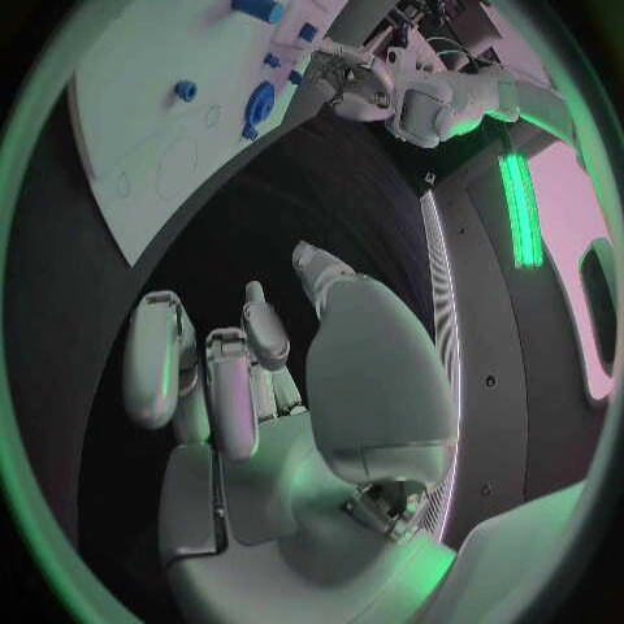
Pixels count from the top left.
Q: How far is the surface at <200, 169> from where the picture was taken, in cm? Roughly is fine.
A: 18 cm
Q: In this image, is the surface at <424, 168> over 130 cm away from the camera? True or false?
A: true
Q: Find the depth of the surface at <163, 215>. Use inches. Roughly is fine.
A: 6 in
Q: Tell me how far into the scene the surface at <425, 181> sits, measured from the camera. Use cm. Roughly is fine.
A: 231 cm
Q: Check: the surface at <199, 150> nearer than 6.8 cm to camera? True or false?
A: false
